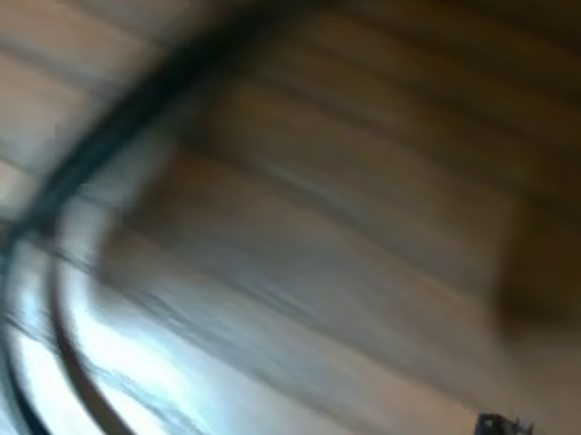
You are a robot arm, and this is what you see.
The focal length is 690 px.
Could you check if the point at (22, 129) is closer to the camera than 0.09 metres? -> no
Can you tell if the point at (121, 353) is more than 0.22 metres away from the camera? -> no
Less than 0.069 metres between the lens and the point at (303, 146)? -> no
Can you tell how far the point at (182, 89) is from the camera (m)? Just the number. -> 0.112
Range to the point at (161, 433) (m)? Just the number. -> 0.130
